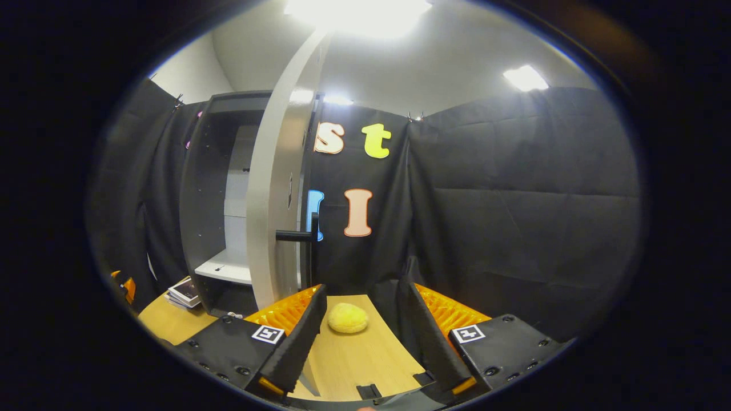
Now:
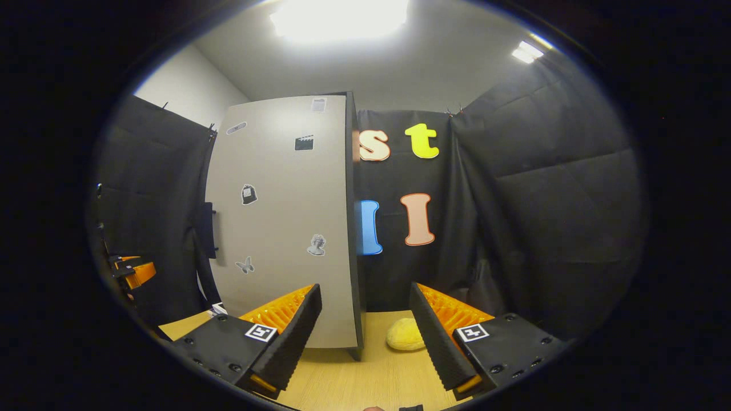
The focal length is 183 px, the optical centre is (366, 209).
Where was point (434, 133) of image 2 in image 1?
[389, 135]
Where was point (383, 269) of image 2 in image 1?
[321, 255]
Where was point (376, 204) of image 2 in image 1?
[321, 195]
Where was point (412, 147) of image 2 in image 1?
[364, 145]
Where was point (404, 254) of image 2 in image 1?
[341, 243]
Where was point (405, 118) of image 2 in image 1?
[366, 116]
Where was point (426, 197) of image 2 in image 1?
[368, 194]
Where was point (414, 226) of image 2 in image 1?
[354, 219]
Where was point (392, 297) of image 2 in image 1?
[329, 282]
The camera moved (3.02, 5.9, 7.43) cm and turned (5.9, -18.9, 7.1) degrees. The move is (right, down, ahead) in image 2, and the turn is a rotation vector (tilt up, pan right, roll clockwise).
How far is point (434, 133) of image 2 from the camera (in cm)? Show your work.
Same point in image 1: (389, 135)
Lens distortion: too large to triangulate
Depth by eye ~ 101.0 cm
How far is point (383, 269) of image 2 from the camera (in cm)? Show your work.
Same point in image 1: (321, 255)
Lens distortion: too large to triangulate
Depth by eye ~ 92.1 cm
